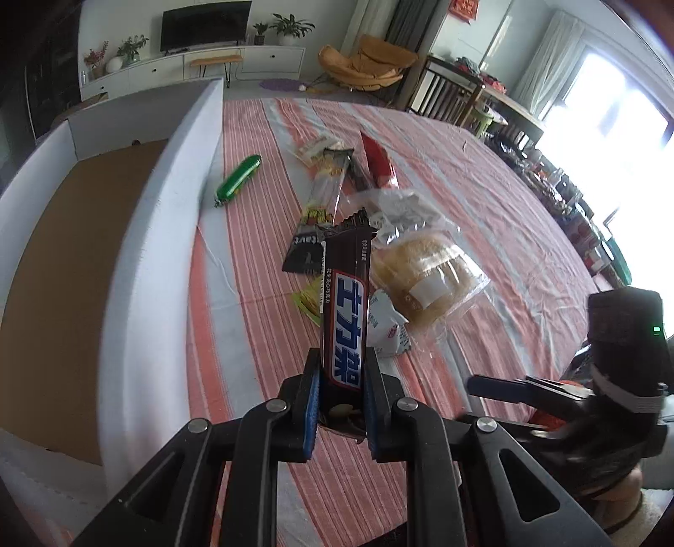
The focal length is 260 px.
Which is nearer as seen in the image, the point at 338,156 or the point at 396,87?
the point at 338,156

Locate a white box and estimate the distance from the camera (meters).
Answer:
(159, 236), 0.128 meters

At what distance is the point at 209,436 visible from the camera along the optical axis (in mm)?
61

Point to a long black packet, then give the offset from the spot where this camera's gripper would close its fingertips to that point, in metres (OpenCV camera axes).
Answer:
(320, 210), offset (-0.022, -0.119, 0.139)

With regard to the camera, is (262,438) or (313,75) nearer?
(262,438)

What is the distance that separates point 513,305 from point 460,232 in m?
0.131

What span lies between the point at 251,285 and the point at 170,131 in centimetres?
32.8

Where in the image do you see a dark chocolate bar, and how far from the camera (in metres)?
(346, 319), 0.106 metres

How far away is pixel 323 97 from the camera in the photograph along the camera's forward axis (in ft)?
5.802

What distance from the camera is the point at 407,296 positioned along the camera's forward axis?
0.689 ft

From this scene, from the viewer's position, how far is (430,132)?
57.0 cm

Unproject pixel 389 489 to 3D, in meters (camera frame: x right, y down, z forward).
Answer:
(0.039, 0.159, 0.158)

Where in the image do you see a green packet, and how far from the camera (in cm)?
(309,296), 21.9 cm

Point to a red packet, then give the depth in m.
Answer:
(378,162), 0.343 m

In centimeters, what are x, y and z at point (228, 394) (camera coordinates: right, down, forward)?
(-8.5, 7.9, 17.1)

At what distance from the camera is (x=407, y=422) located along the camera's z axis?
7.1cm

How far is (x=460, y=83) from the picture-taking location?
1.532m

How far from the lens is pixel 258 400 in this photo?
17.5 centimetres

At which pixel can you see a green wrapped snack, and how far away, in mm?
(236, 180), 264 mm

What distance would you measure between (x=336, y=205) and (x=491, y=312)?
8.87 inches

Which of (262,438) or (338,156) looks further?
(338,156)

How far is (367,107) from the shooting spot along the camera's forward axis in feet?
1.827

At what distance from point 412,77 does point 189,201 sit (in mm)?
2755
